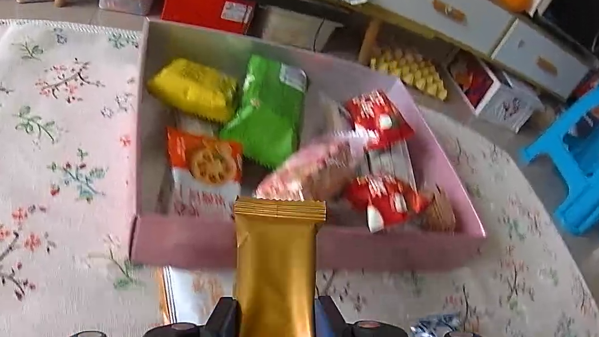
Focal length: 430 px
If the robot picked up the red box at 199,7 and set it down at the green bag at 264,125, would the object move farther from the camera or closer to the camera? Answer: closer
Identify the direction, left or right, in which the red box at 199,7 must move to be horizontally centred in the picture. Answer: right
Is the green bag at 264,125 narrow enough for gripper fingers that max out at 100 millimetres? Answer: yep
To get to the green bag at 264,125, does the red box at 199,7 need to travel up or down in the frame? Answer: down
